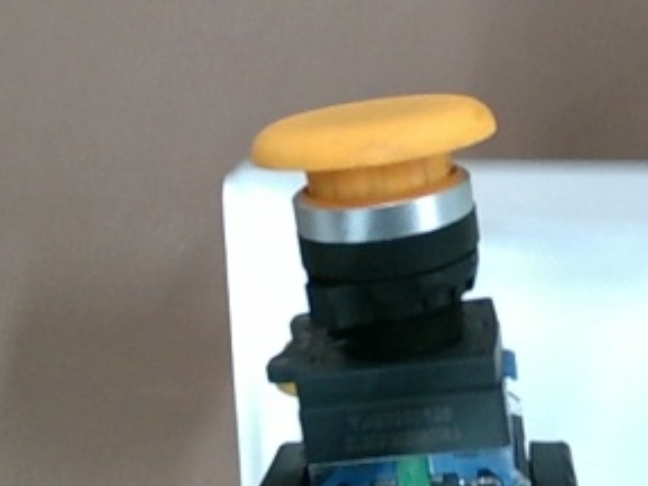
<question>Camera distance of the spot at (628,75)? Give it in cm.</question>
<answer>42.7</answer>
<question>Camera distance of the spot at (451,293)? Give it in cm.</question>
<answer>14.3</answer>
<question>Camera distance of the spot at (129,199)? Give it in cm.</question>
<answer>48.2</answer>
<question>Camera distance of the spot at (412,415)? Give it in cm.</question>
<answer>14.0</answer>
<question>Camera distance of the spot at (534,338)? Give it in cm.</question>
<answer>25.9</answer>
